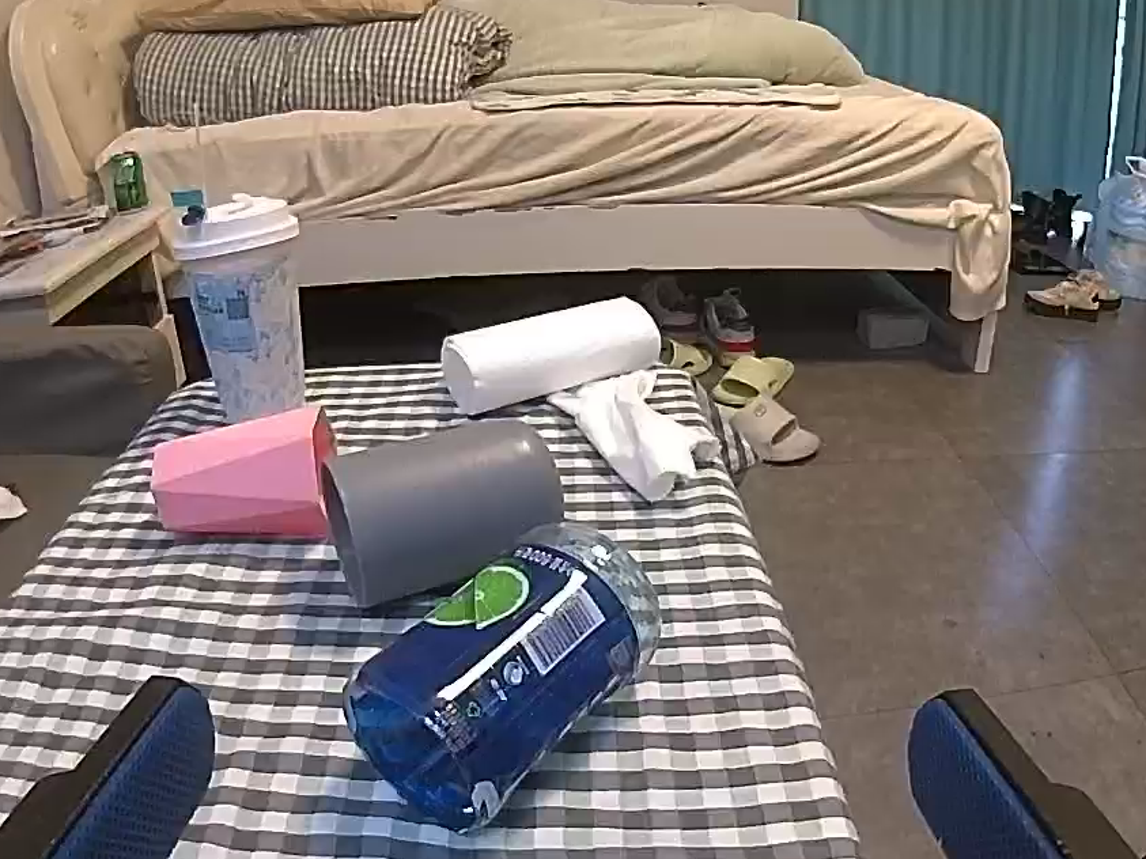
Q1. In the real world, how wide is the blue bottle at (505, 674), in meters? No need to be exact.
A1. 0.06

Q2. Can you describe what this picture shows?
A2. A gripper is reaching over a checked cloth holding several household items in a bedroom, with a bed and some shoes in the background.

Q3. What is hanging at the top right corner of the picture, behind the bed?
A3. It is a teal curtain.

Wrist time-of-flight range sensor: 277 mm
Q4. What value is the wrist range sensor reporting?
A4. The wrist range sensor is reporting 277 mm.

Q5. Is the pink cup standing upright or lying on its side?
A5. The pink cup is lying on its side.

